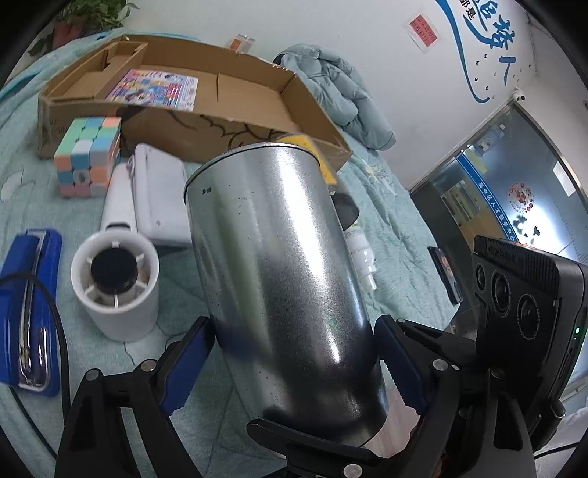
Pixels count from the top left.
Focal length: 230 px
**Which has the lower depth value, the bed at pixel [397, 235] or point [157, 289]?**
point [157, 289]

**What distance separates the cardboard box at pixel [228, 107] from the camera? Round it.**
32 cm

**Need depth of the metal can at pixel [279, 279] from the camera. Round it.**
10 cm

**which is nearer, point [220, 383] or point [350, 315]**
point [350, 315]

**How far does point [298, 375] lie from the point of view of this shot? Round it.**
9 cm

**I'm trying to figure out if point [221, 151] or point [298, 206] is closer to the camera. Which?**
point [298, 206]

**Less than 5.9 cm between the lens and point [280, 151]?**
no

